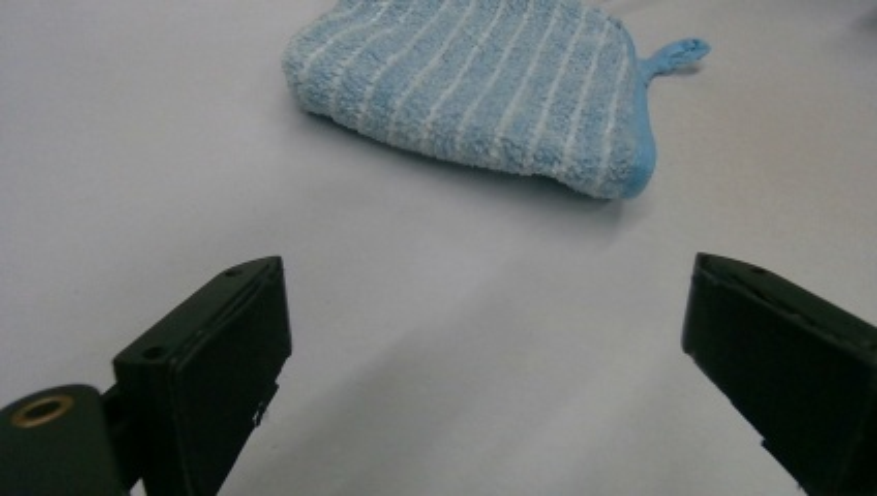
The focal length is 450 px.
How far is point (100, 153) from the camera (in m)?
0.178
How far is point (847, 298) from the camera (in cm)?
17.8
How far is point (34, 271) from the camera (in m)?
0.146
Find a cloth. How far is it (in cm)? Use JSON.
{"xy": [476, 87], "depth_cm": 19.3}
